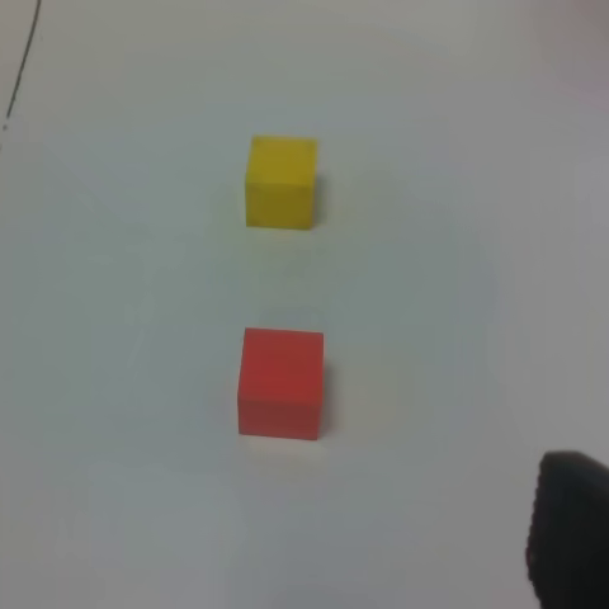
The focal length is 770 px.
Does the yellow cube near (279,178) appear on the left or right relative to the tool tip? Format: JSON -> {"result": "right"}
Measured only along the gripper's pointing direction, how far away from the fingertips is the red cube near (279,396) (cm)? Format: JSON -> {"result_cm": 22.3}
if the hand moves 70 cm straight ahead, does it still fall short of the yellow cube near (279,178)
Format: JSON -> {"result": false}
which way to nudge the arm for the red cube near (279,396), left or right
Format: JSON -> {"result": "right"}
